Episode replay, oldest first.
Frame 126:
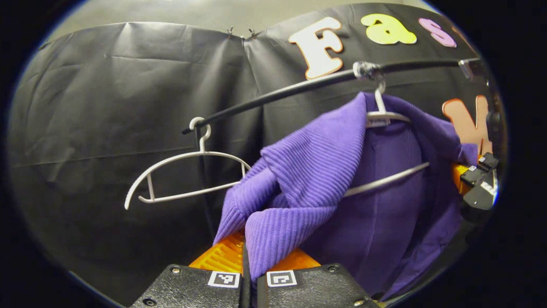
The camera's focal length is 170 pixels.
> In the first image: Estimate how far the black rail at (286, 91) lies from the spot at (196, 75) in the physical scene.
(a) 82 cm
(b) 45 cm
b
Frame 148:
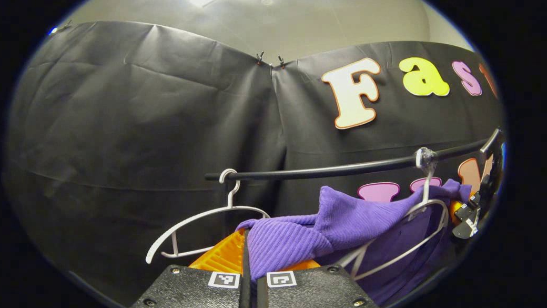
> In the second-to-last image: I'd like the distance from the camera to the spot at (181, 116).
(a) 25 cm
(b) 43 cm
b
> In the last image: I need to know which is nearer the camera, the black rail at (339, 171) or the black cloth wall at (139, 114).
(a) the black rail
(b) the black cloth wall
a
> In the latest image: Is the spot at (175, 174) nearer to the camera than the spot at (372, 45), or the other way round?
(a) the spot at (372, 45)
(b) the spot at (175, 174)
b
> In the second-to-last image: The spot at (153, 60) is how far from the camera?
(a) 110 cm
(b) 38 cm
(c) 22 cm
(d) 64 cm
b
